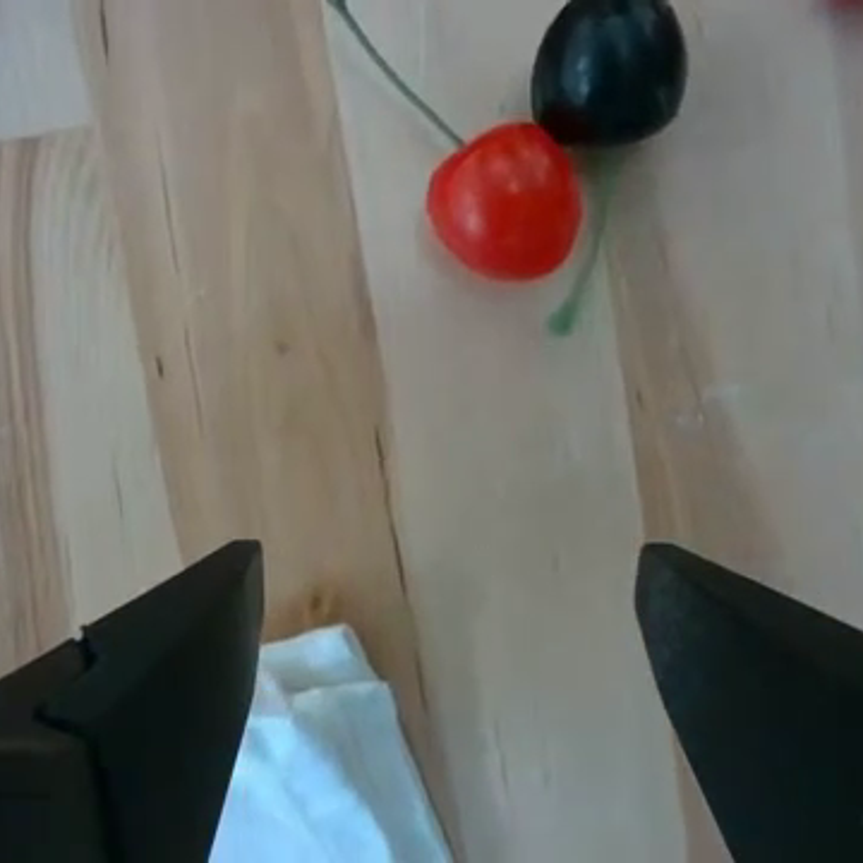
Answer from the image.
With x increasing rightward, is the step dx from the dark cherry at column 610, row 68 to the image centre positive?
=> no
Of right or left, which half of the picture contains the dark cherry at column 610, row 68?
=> right
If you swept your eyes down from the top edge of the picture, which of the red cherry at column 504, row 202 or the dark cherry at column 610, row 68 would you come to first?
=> the dark cherry
